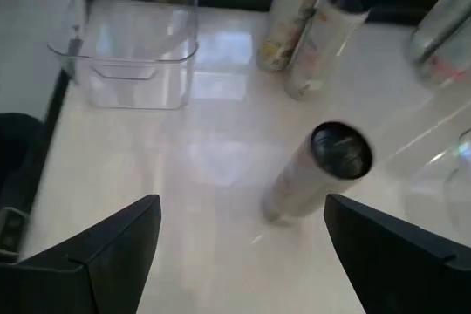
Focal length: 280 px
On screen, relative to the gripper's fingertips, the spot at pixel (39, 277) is lower.
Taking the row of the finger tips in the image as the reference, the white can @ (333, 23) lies above it.
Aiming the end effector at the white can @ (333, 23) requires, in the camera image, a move up.
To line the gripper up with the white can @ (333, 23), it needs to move 122 millimetres right.
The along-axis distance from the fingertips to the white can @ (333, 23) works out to 267 millimetres.
